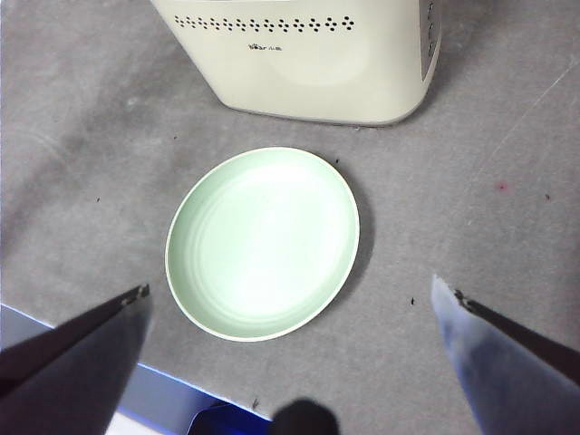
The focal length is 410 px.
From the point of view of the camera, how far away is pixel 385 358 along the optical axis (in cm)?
34.4

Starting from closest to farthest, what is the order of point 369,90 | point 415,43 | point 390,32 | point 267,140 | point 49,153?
1. point 390,32
2. point 415,43
3. point 369,90
4. point 267,140
5. point 49,153

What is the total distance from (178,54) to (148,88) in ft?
0.21

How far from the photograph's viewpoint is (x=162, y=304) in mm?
423

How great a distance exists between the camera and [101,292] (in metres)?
0.45

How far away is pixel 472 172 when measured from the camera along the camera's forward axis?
15.19 inches

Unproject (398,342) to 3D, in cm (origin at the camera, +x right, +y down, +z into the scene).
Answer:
(8.5, 10.6, 34.6)

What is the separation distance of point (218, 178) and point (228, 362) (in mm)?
187

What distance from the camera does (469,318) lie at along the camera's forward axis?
0.365ft

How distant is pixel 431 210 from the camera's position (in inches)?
15.08

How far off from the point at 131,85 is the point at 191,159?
0.586 ft

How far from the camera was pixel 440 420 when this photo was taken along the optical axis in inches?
12.41

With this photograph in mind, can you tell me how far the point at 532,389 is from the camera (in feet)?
0.29

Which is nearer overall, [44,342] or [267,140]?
[44,342]

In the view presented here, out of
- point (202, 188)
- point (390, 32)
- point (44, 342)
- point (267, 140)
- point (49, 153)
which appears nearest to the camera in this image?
point (44, 342)

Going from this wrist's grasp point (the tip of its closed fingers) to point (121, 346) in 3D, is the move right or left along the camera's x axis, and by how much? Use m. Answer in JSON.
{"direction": "left", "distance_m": 0.046}

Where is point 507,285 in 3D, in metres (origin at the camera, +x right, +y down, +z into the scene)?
(0.173, 0.057, 0.339)

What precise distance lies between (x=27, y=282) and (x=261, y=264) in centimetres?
29.5

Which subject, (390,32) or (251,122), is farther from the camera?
(251,122)

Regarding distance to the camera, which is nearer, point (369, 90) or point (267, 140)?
point (369, 90)

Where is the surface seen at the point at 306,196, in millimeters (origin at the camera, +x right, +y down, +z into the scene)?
(10, -21, 425)

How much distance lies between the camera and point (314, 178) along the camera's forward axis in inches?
16.82

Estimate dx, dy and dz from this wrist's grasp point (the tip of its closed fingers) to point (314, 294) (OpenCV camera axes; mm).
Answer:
(16, 48, 246)

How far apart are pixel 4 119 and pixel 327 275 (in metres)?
0.58

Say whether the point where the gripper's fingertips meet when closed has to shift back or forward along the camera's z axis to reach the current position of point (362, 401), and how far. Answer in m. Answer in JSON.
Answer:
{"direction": "forward", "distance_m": 0.202}

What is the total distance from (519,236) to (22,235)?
564 millimetres

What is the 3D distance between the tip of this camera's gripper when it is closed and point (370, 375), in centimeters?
24.2
